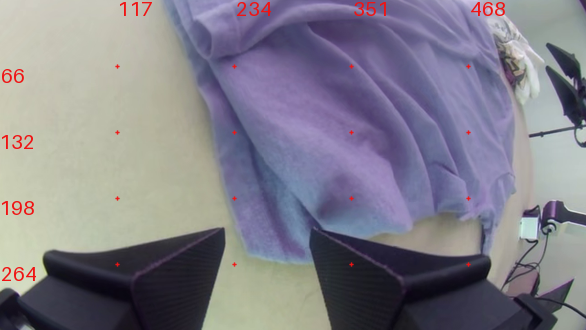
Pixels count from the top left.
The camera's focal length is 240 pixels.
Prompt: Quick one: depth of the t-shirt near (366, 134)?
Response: From where the picture was taken, the t-shirt near (366, 134) is about 15.4cm away.

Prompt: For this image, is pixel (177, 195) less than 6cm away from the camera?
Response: Nope

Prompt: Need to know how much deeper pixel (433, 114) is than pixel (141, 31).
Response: Subtracting the depth of pixel (141, 31) from that of pixel (433, 114) gives 7.6cm.

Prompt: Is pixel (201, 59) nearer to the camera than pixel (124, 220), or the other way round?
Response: From the camera's viewpoint, the closer of pixel (124, 220) and pixel (201, 59) is pixel (124, 220).

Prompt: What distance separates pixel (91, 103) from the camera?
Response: Pixel (91, 103) appears at a camera distance of 10.3cm.

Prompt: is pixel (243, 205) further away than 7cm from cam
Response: Yep

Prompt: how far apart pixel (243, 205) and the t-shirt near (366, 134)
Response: From pixel (243, 205) to the t-shirt near (366, 134) it is 9.2cm.

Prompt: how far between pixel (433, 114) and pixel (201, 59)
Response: In the real scene, pixel (433, 114) and pixel (201, 59) are separated by 20.1cm, point to point.

